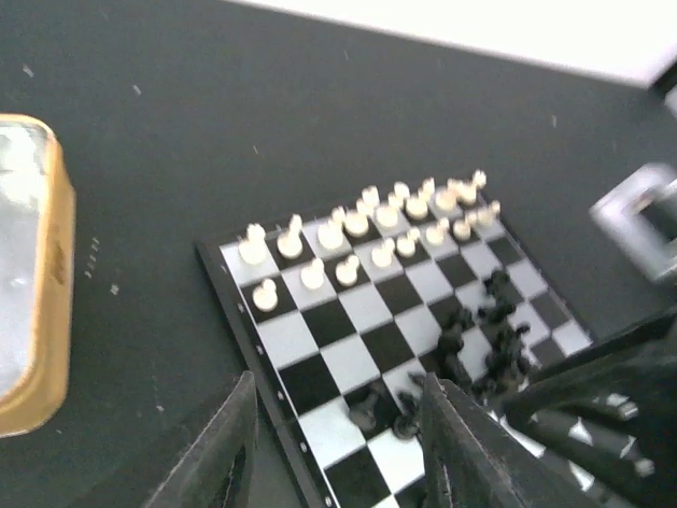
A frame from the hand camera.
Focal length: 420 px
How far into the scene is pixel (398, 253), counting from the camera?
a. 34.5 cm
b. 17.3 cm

a

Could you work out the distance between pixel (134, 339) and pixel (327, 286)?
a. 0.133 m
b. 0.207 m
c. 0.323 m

a

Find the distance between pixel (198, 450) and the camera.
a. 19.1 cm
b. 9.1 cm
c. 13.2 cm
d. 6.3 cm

d

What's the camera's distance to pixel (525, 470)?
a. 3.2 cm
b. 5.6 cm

b

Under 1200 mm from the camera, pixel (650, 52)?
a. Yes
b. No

a

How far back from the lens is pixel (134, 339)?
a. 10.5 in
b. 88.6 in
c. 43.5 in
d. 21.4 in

a

